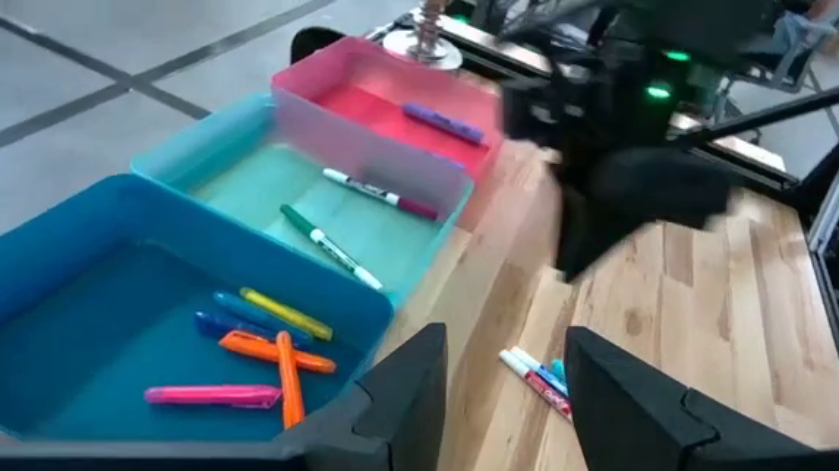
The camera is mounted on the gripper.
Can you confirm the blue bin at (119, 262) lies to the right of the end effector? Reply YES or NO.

NO.

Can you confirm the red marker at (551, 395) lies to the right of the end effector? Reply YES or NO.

YES.

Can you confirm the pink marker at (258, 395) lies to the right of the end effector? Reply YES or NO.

NO.

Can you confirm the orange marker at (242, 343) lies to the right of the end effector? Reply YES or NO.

NO.

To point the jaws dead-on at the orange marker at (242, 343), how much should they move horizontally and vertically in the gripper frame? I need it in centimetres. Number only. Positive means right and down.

[-18.6, 12.3]

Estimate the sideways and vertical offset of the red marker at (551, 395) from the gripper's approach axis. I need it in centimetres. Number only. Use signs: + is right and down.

[5.8, 18.8]

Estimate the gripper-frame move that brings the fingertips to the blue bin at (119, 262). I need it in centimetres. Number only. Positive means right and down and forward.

[-30.5, 7.5, 27.2]

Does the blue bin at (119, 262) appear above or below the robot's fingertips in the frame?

Above.

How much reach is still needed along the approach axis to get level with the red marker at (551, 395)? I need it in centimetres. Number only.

25.1

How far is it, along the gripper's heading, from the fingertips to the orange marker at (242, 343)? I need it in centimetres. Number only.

22.3

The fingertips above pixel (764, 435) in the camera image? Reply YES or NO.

YES.

